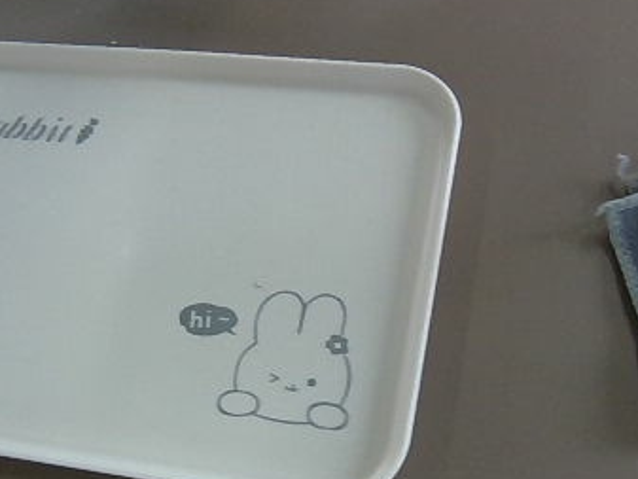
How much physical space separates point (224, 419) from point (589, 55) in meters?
0.253

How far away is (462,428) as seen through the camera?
0.371 m

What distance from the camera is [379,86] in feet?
1.478

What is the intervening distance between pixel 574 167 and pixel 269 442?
192 mm

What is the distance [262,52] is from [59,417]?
216 mm

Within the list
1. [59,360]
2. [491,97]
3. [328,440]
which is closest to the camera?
[328,440]

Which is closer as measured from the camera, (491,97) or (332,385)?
(332,385)

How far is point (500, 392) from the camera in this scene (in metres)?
0.376

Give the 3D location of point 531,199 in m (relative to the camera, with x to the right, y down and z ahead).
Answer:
(0.100, -0.018, 0.414)

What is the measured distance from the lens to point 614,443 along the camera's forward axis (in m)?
0.359

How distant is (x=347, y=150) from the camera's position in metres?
0.440

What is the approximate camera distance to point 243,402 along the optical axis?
39.1 centimetres

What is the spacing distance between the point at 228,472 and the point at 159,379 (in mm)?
56

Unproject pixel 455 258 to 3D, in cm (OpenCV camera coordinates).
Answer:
(6.3, 0.9, 40.7)

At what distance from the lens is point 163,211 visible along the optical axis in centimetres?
44.1

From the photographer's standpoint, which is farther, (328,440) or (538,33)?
(538,33)

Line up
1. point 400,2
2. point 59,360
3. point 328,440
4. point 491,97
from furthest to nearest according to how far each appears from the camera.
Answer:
point 400,2
point 491,97
point 59,360
point 328,440

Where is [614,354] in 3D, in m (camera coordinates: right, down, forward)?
(0.128, 0.050, 0.376)

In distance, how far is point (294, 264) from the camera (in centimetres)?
41.7

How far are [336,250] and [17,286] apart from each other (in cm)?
16.0

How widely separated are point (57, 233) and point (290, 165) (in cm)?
12.3

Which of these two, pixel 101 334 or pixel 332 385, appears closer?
pixel 332 385

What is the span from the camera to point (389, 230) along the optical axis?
41.7 centimetres
